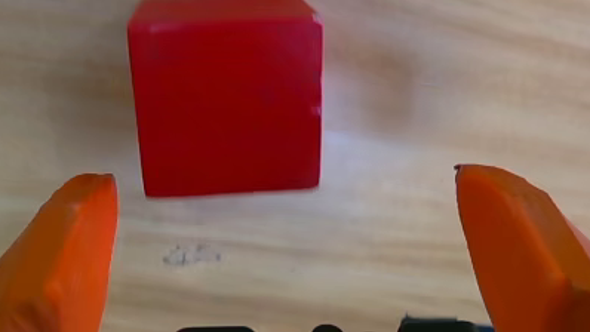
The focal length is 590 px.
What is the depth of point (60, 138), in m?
0.166
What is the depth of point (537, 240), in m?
0.104
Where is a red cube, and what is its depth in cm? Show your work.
Position in the image: (226, 65)
Edge pixels: (135, 98), (320, 91)
Size in pixels = √((320 − 135)² + (98 − 91)²) = 185 px
Actual size ≈ 3.9 cm
Depth = focal length × actual size / size in pixels = 590 × 3.9 / 185 = 12.4 cm
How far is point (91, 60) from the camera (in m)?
0.158
